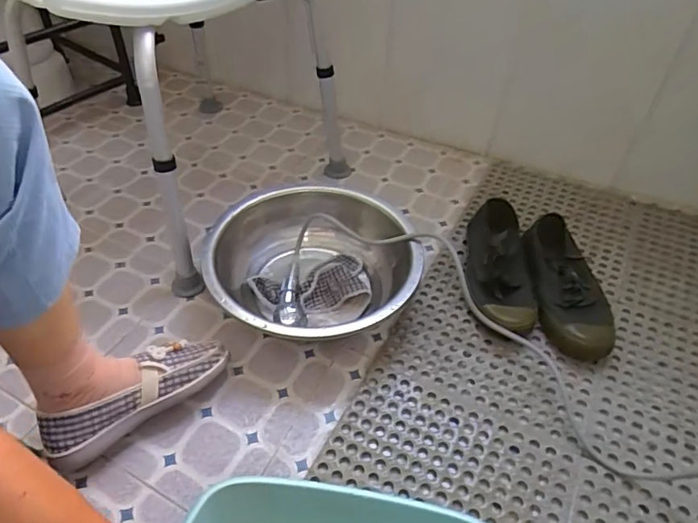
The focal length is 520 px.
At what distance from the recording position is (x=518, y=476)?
0.650 meters

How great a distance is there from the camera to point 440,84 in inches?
46.57

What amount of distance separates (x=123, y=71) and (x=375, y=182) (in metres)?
0.709

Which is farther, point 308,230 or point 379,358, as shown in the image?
point 308,230

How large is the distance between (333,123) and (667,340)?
0.681m

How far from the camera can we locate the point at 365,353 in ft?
2.516

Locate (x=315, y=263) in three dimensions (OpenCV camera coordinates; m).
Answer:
(-0.060, 0.004, 0.899)

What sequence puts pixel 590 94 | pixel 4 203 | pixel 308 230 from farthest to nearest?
pixel 590 94
pixel 308 230
pixel 4 203

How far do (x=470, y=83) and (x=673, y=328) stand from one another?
640 mm

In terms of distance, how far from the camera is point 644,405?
2.407 ft

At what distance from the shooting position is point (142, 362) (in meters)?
0.649

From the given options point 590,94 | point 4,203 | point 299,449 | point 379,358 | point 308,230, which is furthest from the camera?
point 590,94

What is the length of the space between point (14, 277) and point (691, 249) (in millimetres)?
1049

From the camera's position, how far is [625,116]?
3.589 feet

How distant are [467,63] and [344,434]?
841mm

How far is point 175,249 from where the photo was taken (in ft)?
3.031

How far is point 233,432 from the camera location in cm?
67.1

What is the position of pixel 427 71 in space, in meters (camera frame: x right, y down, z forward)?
(0.174, -0.424, 1.168)

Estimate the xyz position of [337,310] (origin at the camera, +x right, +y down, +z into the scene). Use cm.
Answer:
(-1.9, 7.7, 81.4)

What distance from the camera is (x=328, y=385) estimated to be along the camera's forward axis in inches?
28.66

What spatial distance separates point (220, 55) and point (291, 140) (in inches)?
10.69

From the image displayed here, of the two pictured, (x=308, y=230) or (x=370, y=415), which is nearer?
(x=370, y=415)

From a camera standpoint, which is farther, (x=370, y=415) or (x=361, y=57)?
(x=361, y=57)
